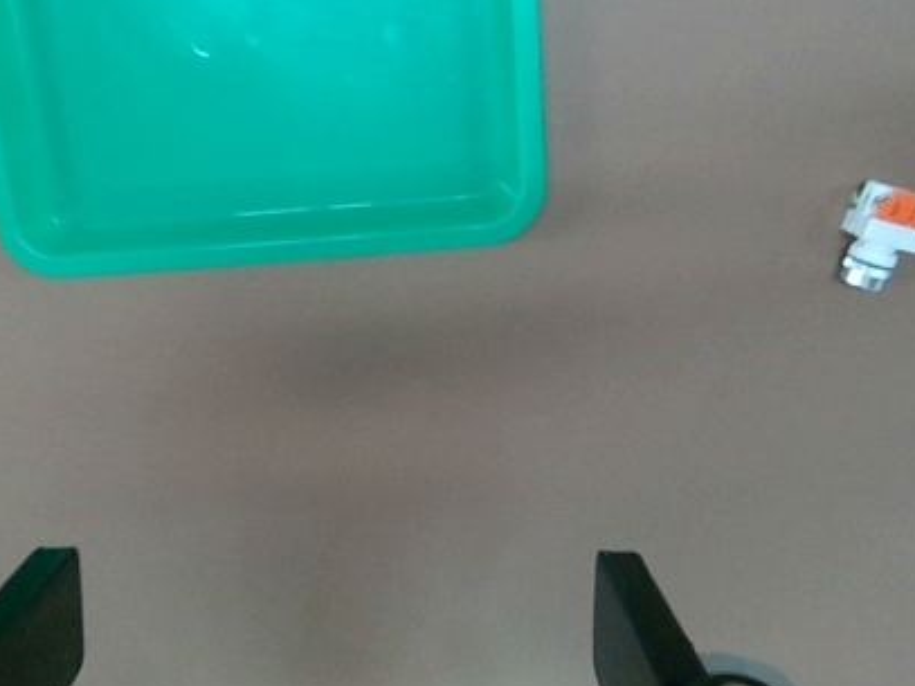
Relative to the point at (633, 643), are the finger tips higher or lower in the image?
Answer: Higher
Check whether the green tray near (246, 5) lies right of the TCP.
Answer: No
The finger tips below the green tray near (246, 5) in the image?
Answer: Yes
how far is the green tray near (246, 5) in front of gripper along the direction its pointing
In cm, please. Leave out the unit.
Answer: 36.7
